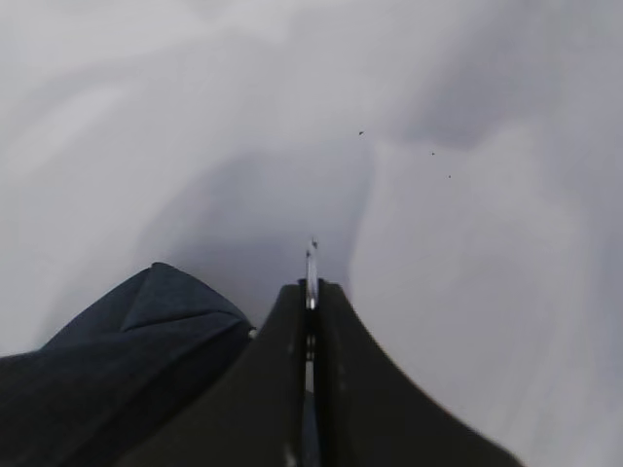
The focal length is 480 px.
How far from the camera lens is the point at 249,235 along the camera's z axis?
9.44 inches

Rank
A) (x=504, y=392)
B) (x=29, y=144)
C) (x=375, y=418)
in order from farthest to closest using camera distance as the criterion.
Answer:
1. (x=29, y=144)
2. (x=504, y=392)
3. (x=375, y=418)

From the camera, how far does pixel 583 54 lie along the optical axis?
217mm

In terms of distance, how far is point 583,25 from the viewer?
21.9 cm

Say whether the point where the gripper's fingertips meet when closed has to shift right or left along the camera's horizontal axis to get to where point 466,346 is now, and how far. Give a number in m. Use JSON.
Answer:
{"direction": "right", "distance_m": 0.070}

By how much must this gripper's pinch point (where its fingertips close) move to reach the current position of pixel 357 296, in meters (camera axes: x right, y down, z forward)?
(0.022, 0.013, 0.106)

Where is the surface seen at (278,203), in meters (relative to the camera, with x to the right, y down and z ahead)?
(-0.017, -0.006, 0.239)

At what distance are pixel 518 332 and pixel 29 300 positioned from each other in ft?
0.808

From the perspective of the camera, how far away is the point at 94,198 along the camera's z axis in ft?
0.848

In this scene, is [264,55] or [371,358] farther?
[264,55]

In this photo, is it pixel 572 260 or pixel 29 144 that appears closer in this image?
pixel 572 260

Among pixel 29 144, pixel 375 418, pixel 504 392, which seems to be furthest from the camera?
pixel 29 144

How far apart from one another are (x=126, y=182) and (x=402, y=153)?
0.146 metres

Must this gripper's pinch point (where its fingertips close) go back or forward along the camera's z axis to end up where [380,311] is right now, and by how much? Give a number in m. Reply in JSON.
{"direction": "forward", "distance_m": 0.103}

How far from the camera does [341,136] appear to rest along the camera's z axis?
0.236 metres

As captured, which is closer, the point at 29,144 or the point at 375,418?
the point at 375,418

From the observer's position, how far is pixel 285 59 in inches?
9.69

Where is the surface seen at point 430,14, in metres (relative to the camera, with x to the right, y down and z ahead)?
(0.057, -0.098, 0.234)

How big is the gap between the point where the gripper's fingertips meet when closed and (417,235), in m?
0.116

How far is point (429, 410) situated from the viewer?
6.8 cm

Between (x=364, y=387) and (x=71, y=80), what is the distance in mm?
262

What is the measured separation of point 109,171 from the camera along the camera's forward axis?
25.9cm

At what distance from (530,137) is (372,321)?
0.364ft

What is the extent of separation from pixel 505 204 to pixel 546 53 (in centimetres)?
7.2

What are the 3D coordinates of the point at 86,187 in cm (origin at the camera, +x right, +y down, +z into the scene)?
(-12.3, -1.5, 26.0)

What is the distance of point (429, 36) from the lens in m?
0.233

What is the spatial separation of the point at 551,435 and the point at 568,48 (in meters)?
0.171
